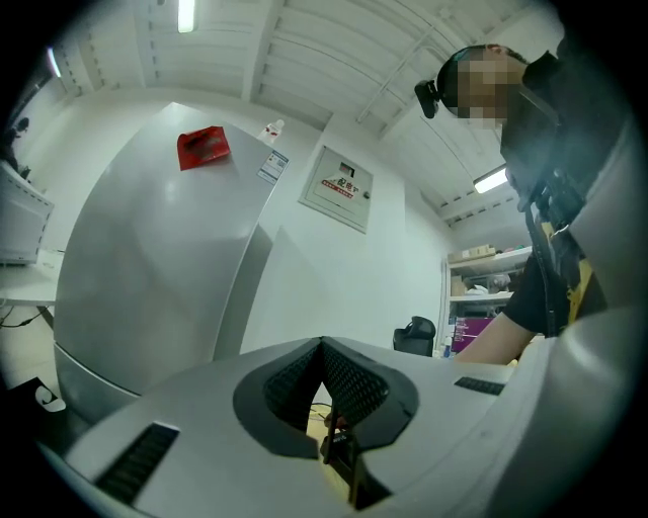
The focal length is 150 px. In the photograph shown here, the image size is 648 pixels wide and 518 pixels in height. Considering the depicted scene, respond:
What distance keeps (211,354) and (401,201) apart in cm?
156.3

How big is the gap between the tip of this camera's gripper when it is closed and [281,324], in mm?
646

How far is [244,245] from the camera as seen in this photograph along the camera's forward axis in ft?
1.254

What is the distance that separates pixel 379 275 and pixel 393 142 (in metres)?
1.470

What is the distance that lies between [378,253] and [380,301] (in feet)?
1.051

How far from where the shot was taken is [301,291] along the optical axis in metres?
0.737

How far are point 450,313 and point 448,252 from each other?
3.093 feet

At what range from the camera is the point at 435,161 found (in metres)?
1.417

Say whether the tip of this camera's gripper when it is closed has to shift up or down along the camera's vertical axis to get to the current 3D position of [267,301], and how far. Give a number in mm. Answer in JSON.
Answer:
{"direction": "down", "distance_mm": 140}

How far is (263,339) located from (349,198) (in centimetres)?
96.0

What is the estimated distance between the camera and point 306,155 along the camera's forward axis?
1188 millimetres

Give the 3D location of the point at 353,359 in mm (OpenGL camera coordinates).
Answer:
(17, -55, -74)

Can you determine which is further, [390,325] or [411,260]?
[411,260]

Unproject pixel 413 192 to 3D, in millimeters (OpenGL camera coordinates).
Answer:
(1210, 904, -1788)

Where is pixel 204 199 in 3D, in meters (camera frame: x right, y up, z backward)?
(-0.308, 0.156, -0.322)

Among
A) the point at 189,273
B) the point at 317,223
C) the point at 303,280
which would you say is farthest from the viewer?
the point at 317,223

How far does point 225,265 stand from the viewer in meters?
0.348

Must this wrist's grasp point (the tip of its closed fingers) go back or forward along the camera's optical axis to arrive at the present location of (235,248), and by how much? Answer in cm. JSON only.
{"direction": "forward", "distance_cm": 25.7}

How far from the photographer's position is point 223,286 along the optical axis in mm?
342

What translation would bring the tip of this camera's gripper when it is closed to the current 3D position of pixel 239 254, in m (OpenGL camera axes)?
(-0.228, 0.068, -0.262)

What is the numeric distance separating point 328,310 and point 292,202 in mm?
612

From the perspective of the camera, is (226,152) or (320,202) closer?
(226,152)

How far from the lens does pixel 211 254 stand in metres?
0.329

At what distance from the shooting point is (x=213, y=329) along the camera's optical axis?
314 mm

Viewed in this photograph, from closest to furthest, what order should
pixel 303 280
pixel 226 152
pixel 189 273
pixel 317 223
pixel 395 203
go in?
pixel 189 273, pixel 226 152, pixel 303 280, pixel 317 223, pixel 395 203

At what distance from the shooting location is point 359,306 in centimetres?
86.1

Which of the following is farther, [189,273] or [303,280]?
[303,280]
